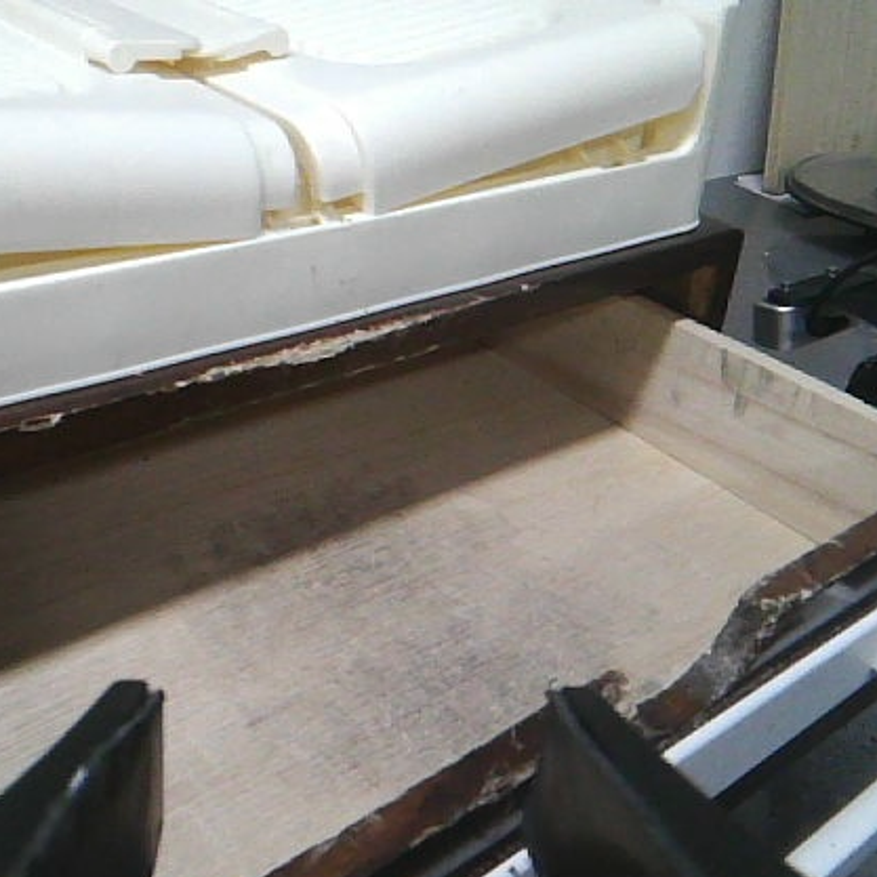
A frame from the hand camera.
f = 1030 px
how far in front of the tool tip is the drawer at (354, 573), along the approach
I need it in inches. Leave out the unit. 8.0
